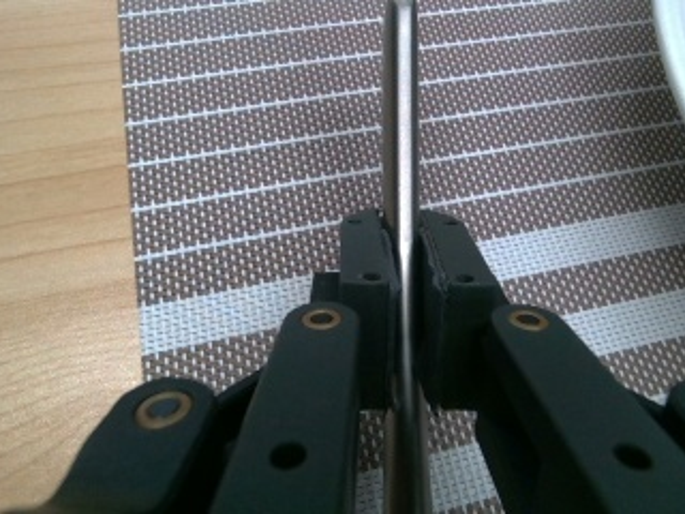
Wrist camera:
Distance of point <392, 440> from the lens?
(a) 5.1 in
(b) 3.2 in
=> b
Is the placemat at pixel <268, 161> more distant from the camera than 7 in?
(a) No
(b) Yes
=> a
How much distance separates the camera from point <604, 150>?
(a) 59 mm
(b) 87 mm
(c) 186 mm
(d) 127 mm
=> d
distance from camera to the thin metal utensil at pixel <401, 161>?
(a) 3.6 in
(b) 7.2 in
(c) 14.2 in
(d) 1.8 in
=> a
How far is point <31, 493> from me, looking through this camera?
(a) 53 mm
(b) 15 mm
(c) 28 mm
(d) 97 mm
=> d
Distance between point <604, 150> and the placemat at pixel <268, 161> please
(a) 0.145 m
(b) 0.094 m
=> b
